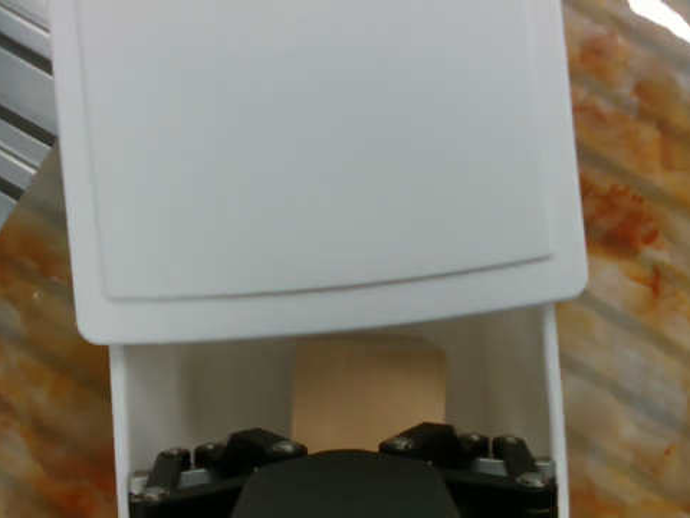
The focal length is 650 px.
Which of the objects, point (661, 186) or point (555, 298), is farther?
point (661, 186)

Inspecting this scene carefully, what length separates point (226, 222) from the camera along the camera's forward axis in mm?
212

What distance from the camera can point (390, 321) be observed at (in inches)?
8.42

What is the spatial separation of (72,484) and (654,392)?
1.222 ft

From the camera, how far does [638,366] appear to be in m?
0.41

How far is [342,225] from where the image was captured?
0.21 m

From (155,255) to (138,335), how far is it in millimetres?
27

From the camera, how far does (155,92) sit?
0.21 metres

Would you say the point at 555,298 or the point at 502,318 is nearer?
the point at 555,298

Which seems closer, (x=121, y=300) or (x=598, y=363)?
(x=121, y=300)

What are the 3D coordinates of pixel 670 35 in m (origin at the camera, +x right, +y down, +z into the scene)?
(0.208, -0.143, 0.418)

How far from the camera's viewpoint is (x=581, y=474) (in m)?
0.41

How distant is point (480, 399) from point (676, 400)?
176 mm

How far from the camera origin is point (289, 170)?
0.21 meters

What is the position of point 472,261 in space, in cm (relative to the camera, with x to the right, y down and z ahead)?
(4.2, 0.1, 21.3)

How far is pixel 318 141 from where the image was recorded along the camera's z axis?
0.21 meters

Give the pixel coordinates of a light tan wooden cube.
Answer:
(368, 389)

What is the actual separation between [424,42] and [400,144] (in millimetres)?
34
